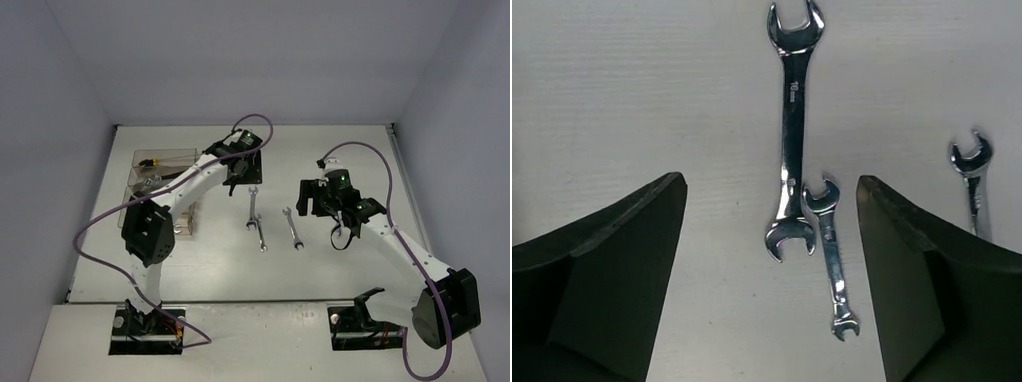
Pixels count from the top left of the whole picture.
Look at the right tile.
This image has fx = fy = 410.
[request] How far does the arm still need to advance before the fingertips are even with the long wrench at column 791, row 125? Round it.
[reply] 9cm or so.
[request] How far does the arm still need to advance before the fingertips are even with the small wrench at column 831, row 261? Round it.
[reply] 3cm or so.
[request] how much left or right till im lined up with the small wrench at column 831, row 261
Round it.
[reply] 4cm right to line up with the small wrench at column 831, row 261.
